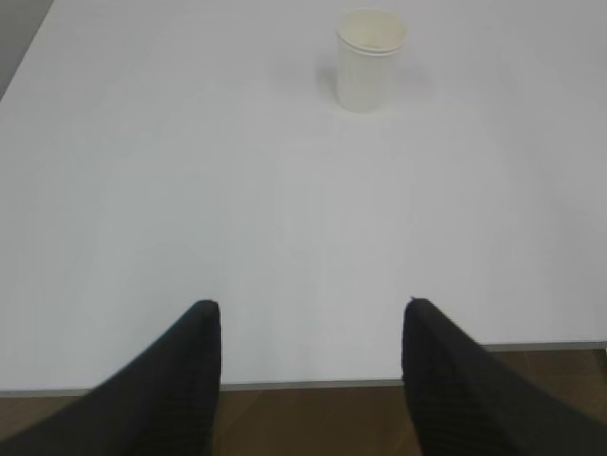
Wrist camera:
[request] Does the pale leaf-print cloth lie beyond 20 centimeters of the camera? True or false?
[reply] not in the image
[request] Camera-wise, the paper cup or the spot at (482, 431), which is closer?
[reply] spot at (482, 431)
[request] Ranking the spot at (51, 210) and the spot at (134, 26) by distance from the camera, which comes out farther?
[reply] spot at (134, 26)
